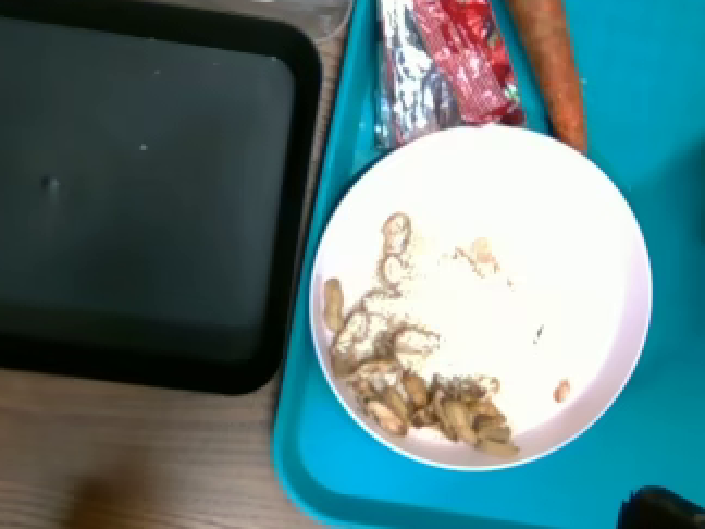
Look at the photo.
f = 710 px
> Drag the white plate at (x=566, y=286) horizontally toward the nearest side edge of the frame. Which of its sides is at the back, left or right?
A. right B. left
B.
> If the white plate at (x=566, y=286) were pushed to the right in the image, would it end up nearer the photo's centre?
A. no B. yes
A.
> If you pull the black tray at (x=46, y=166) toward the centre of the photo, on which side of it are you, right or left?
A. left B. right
B.
